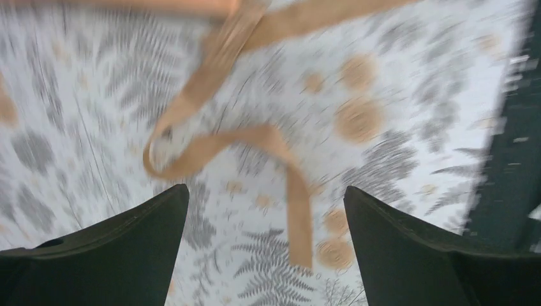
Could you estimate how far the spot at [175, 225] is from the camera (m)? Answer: It's 0.129 meters away.
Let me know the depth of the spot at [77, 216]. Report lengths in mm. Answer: Roughly 358 millimeters.
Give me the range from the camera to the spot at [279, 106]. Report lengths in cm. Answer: 25.7 centimeters.
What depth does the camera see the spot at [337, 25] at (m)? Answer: Maybe 0.225 meters.
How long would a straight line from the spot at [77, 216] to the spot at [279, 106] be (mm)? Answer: Around 310 millimeters, point to point.
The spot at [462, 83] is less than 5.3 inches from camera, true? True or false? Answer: False.
